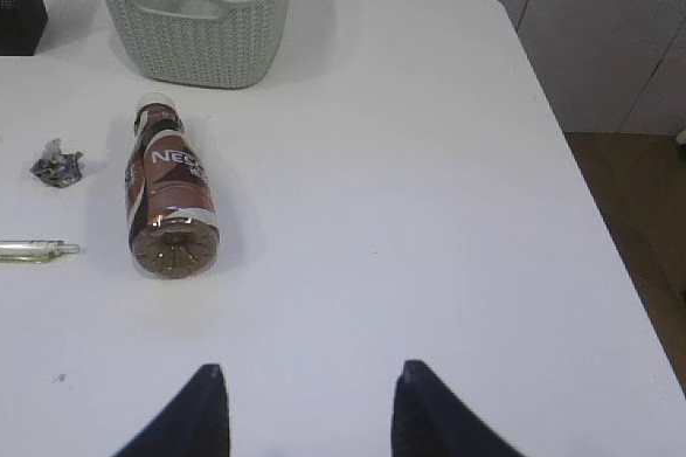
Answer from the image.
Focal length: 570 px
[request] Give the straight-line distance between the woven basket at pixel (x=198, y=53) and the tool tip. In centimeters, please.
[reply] ~43.8 cm
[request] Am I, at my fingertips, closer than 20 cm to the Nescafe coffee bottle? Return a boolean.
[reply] false
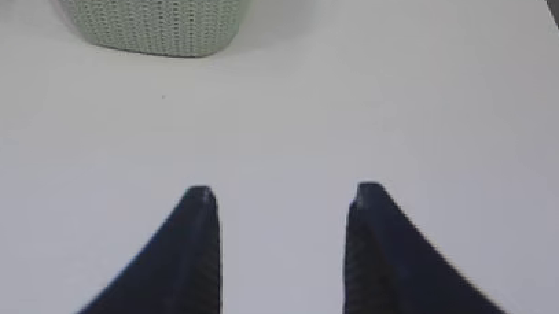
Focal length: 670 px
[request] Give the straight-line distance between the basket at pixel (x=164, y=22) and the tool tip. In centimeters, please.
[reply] ~36.3 cm
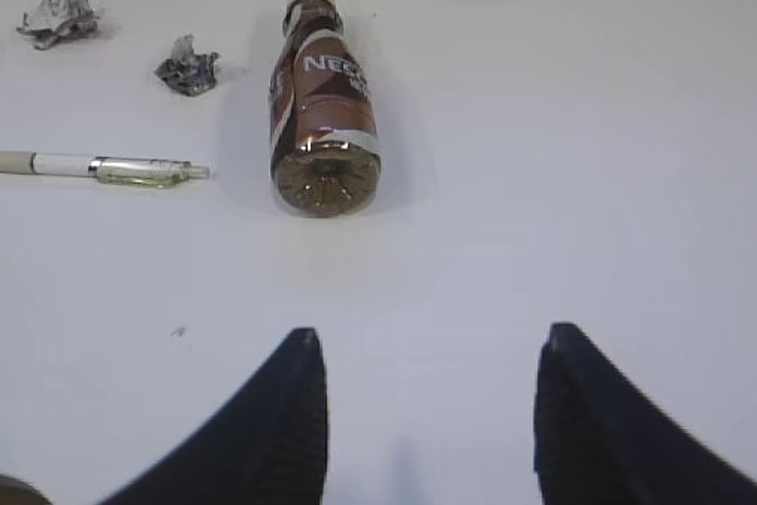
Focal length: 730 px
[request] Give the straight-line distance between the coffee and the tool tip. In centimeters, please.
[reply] ~27.2 cm
